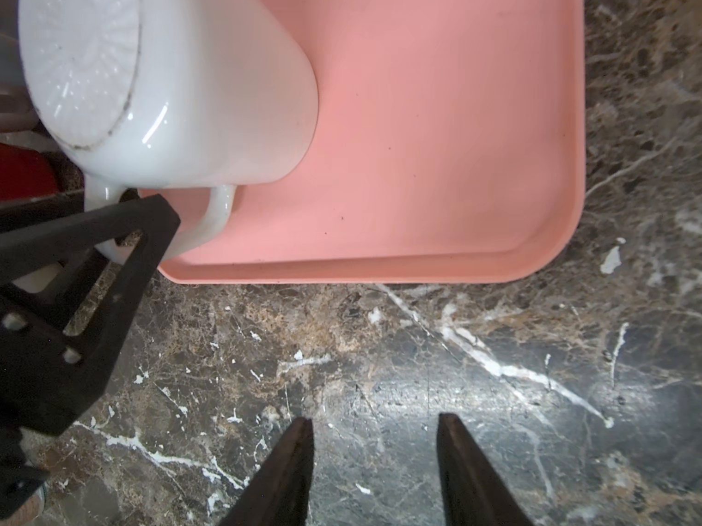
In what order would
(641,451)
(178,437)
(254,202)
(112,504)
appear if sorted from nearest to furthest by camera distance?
(641,451)
(254,202)
(178,437)
(112,504)

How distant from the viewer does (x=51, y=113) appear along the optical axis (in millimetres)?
119

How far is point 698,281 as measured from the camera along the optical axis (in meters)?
0.108

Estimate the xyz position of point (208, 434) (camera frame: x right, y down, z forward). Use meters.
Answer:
(-0.110, 0.126, 0.257)

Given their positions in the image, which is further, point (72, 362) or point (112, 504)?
point (112, 504)

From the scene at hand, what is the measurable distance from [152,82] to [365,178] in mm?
94

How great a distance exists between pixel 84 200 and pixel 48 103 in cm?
4.6

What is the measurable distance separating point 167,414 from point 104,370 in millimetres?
174

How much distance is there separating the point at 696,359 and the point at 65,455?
1.798 feet

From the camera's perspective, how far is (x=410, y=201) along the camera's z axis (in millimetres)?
154

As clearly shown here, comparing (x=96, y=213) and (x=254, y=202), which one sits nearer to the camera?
(x=96, y=213)

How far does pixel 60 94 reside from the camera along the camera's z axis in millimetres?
115

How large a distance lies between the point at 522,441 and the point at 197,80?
0.649 ft

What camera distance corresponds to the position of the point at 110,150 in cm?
11.1

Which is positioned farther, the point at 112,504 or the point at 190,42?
the point at 112,504

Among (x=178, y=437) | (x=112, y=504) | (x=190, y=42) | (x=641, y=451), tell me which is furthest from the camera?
(x=112, y=504)

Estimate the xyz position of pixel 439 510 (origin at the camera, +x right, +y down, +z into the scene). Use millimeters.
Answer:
(50, 129, 173)

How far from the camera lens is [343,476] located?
0.201 meters

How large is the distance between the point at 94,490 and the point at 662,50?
549mm

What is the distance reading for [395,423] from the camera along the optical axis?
178mm

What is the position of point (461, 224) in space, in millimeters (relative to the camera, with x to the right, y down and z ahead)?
(53, -17, 144)

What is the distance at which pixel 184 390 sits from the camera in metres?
0.263

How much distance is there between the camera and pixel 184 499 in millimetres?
283
